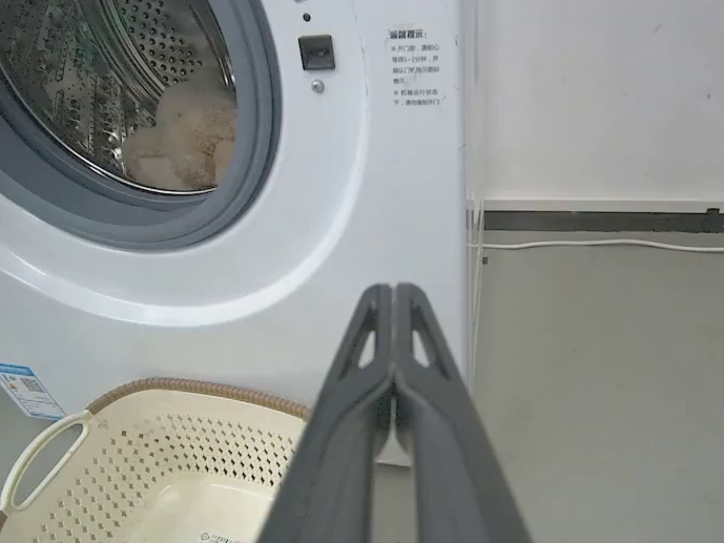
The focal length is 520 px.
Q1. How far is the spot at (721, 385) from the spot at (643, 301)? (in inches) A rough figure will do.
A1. about 7 in

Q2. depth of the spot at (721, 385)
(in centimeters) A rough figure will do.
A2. about 66 cm

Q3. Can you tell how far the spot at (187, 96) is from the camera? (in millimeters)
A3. about 704 mm

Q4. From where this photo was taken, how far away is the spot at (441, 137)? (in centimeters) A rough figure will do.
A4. about 36 cm

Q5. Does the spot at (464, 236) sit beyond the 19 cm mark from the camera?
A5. yes

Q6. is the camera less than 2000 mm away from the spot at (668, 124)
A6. yes

